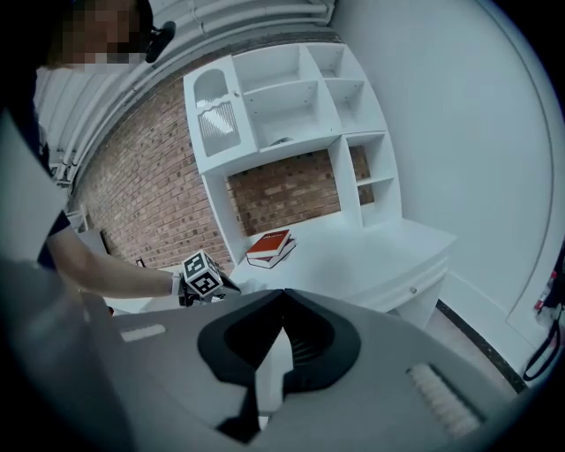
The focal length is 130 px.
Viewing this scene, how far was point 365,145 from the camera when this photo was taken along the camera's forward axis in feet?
2.388

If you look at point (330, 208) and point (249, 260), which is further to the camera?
point (330, 208)

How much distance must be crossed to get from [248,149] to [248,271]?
0.558 meters

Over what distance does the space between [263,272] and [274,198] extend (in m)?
0.523

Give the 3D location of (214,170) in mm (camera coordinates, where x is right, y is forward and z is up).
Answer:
(-350, 601, 267)

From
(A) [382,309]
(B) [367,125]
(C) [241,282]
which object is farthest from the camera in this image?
(B) [367,125]

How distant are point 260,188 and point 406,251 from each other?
0.868 m

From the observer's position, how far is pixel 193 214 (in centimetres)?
92.2

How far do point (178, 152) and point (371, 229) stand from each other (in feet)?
4.648

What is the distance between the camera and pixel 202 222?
93.9 cm

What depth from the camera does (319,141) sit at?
23.59 inches

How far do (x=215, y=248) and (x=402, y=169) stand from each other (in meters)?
1.561

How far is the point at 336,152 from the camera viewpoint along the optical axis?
2.159 ft

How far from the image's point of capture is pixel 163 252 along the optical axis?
3.291 feet

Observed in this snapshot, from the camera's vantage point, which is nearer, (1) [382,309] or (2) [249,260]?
(1) [382,309]

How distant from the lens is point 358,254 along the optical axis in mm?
487

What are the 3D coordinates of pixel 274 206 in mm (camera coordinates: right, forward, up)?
(-74, 925, 125)

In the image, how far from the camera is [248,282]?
51.2 centimetres

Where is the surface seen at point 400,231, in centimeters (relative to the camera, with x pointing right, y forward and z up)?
(56.1, 53.0, -3.7)

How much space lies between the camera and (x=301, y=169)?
2.840ft

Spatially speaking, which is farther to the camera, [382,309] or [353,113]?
[353,113]

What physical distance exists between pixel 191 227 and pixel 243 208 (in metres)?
0.475

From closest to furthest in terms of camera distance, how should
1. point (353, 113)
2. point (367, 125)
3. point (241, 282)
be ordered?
point (241, 282), point (367, 125), point (353, 113)
